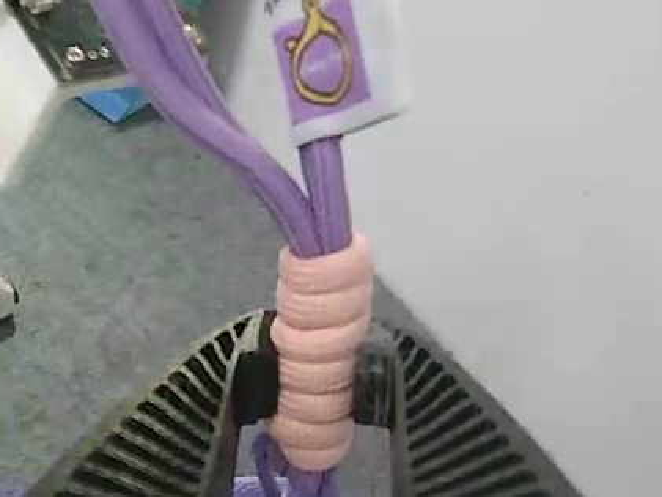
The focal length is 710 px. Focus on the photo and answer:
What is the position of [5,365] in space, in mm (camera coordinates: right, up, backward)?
(-181, -65, -410)

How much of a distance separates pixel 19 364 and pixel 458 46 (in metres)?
0.317

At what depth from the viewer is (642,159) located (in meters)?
0.384

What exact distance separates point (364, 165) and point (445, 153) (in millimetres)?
71

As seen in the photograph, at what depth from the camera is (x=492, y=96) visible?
43.1 cm

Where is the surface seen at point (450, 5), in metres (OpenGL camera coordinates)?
(0.073, 0.148, -0.424)

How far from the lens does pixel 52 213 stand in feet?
1.534

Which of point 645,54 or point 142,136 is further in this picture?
point 142,136

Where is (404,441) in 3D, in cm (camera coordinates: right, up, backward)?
(1.0, -2.5, -9.7)

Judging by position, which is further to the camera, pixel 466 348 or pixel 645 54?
pixel 466 348

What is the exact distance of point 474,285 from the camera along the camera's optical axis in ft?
1.656

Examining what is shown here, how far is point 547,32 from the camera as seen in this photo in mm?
391

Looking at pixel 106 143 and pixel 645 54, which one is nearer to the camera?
pixel 645 54

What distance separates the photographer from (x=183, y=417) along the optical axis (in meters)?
0.101

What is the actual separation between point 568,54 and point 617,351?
190 millimetres

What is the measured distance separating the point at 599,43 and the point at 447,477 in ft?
1.118

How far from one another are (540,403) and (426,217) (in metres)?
0.152

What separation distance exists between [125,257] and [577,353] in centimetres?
30.4

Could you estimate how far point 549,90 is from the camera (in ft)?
1.328

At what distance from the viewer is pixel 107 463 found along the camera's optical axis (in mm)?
92

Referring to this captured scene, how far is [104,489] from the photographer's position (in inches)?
3.46
